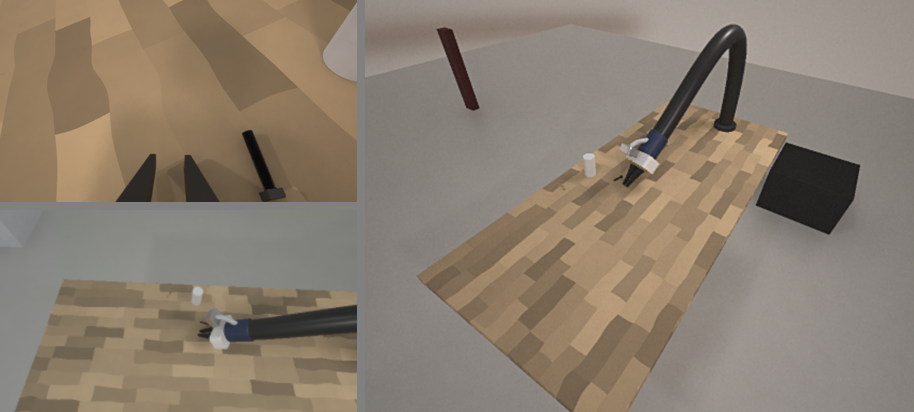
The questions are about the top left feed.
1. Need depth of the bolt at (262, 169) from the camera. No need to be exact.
8 cm.
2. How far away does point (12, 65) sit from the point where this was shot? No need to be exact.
17 cm.
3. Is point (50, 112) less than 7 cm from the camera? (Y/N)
N.
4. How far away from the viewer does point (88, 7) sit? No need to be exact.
21 cm.
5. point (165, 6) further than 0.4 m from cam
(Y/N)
N.
